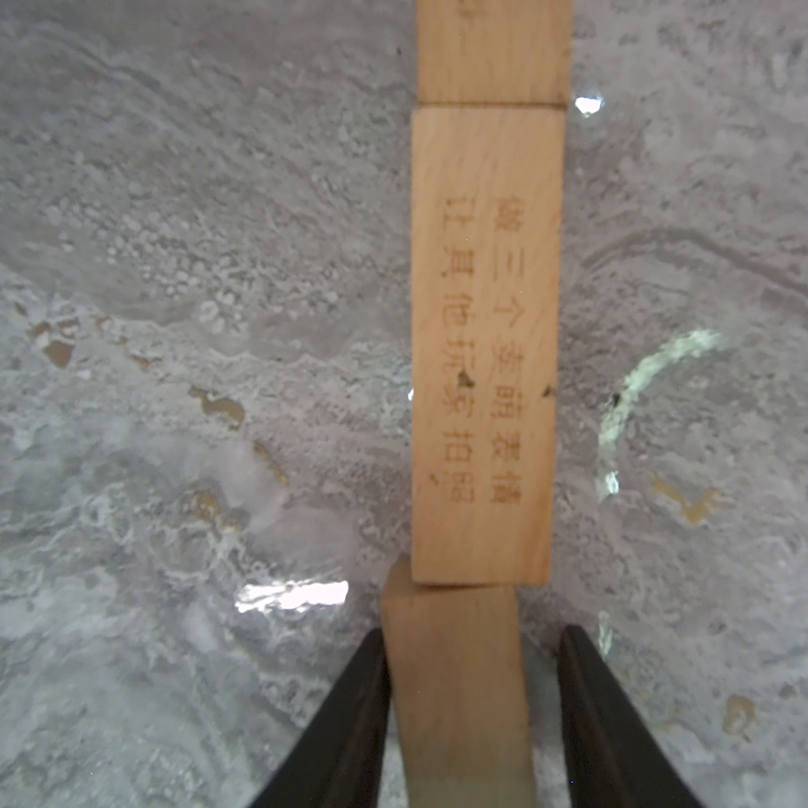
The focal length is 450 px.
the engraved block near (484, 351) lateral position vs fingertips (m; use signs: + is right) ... 0.002
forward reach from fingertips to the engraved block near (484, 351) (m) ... 0.009
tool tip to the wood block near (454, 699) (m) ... 0.014
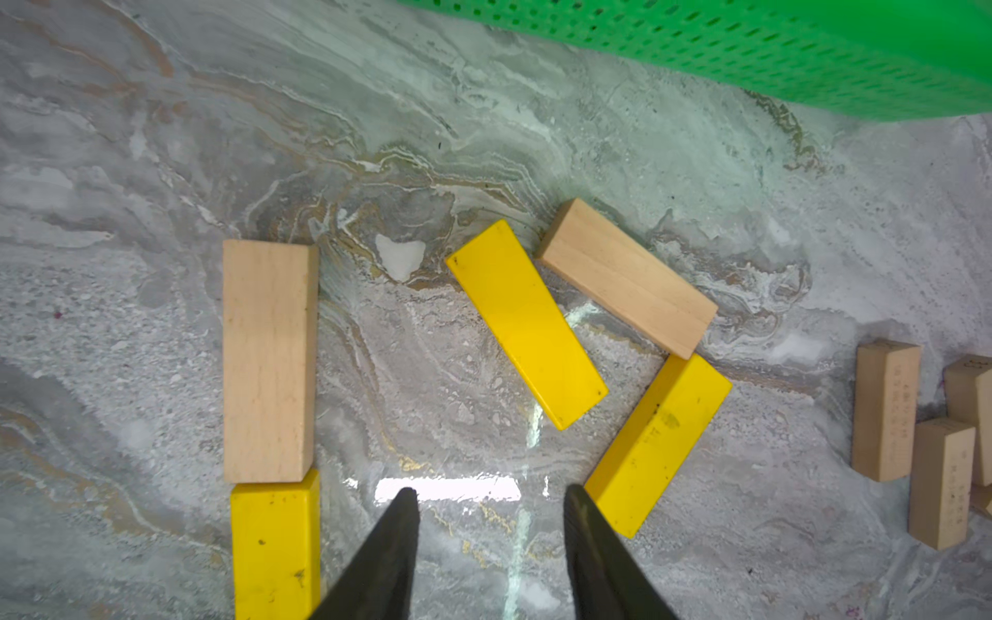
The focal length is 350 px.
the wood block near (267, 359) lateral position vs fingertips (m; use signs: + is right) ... -0.086
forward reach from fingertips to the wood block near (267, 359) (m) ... 0.048
